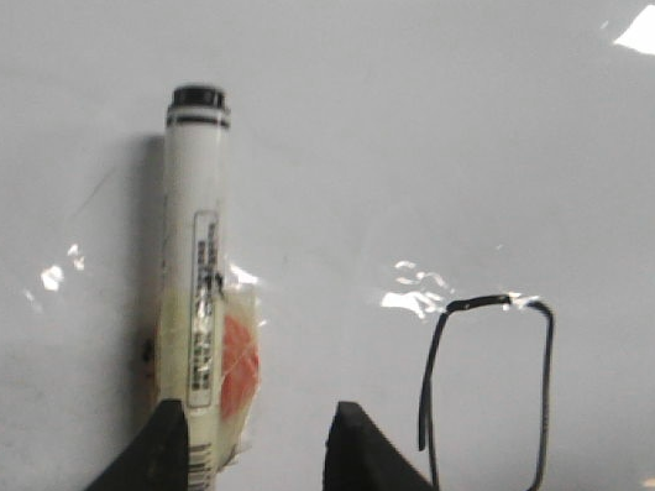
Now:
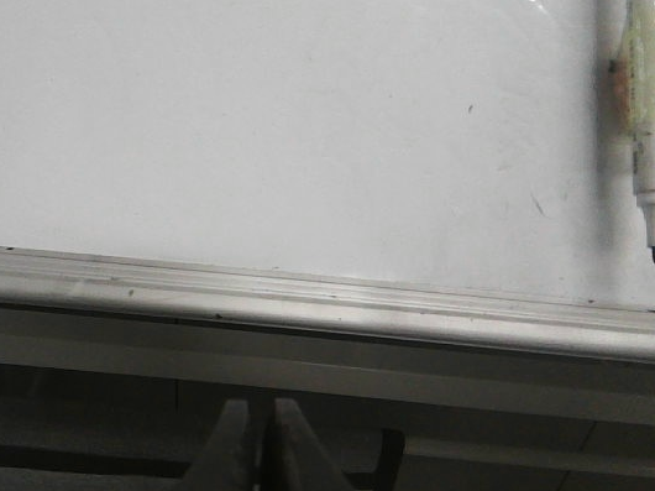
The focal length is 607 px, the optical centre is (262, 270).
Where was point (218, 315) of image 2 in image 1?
out of view
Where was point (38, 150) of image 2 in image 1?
out of view
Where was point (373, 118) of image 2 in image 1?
out of view
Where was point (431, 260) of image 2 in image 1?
out of view
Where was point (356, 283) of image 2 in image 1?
out of view
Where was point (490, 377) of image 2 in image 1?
out of view
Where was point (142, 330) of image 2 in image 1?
out of view
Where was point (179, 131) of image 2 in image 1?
out of view
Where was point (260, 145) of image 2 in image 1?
out of view
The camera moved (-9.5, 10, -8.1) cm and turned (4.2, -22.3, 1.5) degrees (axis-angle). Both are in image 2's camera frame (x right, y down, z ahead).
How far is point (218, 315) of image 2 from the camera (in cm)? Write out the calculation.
Same point in image 1: out of view, so can't triangulate
Estimated depth ≈ 22.4 cm
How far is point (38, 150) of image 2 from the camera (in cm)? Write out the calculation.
Same point in image 1: out of view, so can't triangulate
Estimated depth ≈ 22.9 cm
